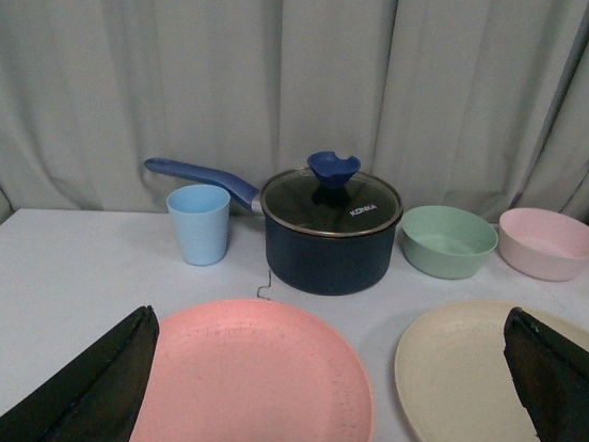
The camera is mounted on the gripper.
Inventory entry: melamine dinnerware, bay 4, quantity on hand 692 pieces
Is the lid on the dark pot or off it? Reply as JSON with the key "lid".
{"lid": "on"}
The spot at pixel (537, 116) is how far from the pink plate at (253, 392)? Tell me briefly.
Around 18.6 inches, point to point.
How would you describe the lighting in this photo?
Soft and fairly even
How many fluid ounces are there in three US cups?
Three US cups hold 24 US fluid ounces.
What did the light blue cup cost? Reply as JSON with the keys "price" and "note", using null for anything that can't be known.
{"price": null, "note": "The photo doesn't show what the cup cost."}
What's the z-distance of the spot at pixel (126, 205) from the camera? Tell me briefly.
About 25.0 inches.
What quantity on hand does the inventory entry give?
The entry gives 692 pieces on hand.
